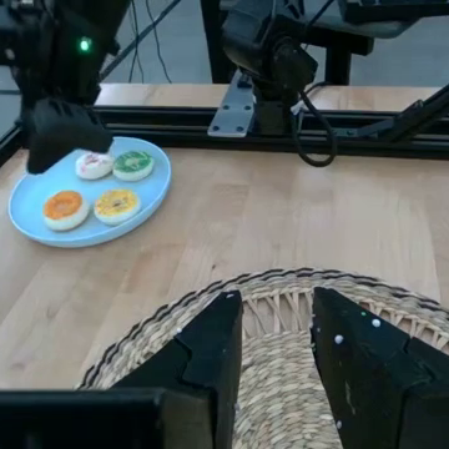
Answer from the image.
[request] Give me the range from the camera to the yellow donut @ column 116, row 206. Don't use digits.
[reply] Seventeen inches
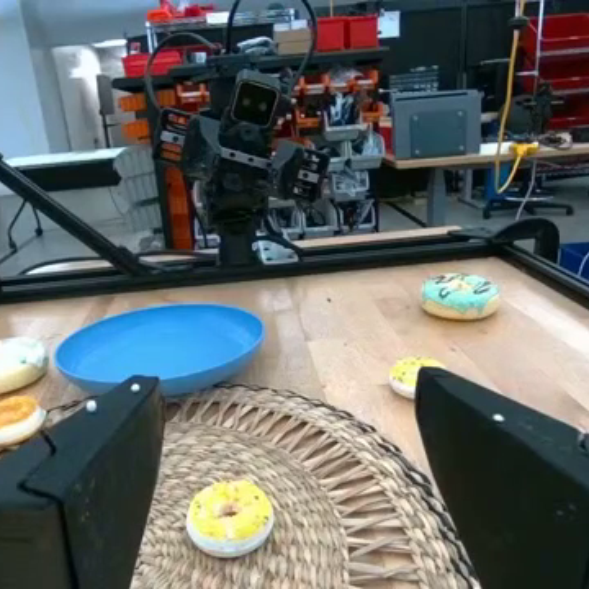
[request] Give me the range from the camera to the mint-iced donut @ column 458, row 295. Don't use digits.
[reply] Twenty-two inches
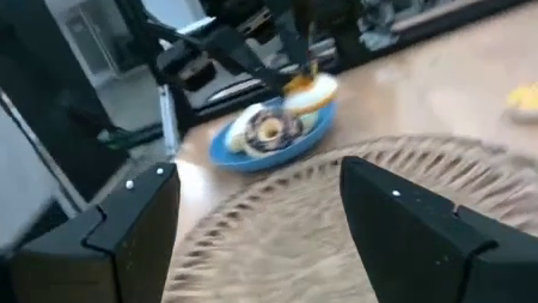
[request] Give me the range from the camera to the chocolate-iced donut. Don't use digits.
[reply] Twenty inches
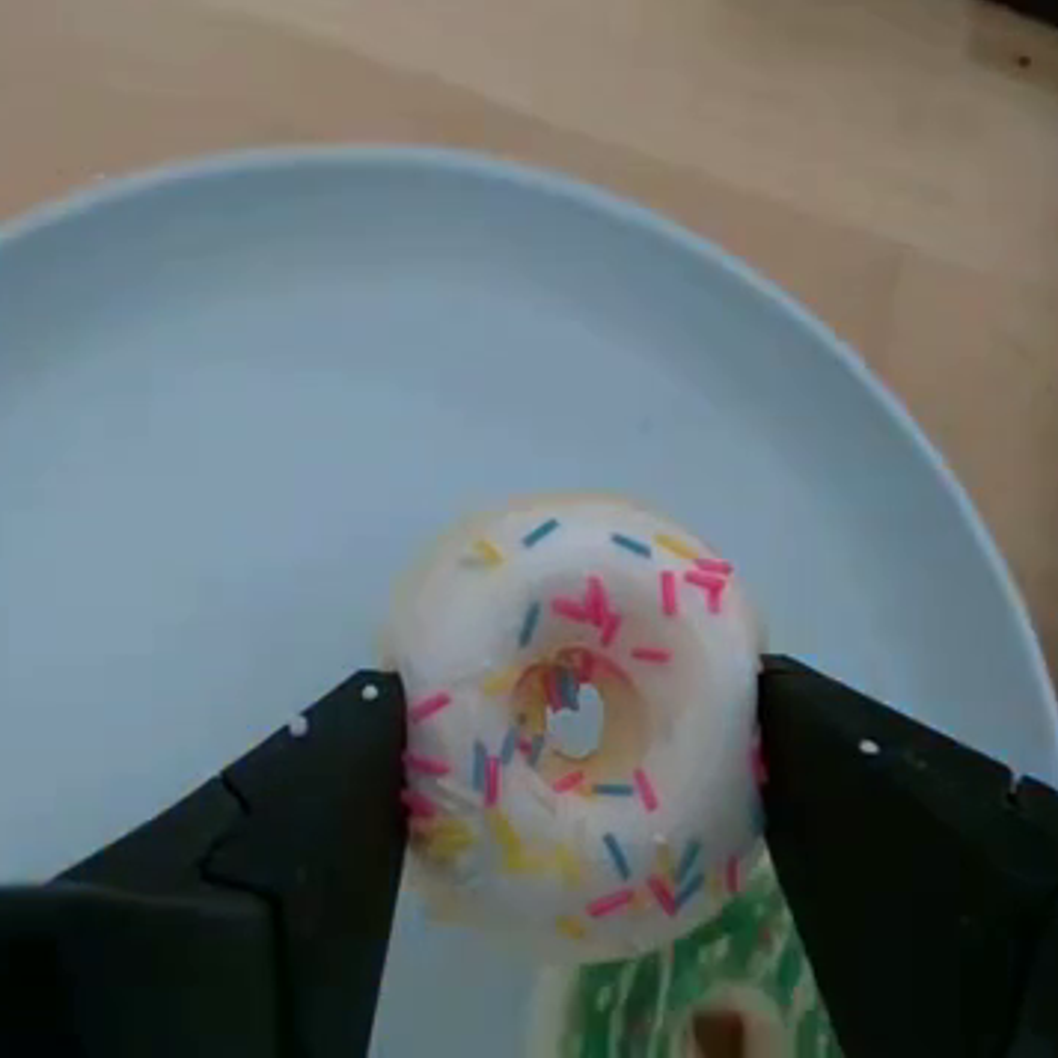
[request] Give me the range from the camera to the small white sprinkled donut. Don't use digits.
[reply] Four inches
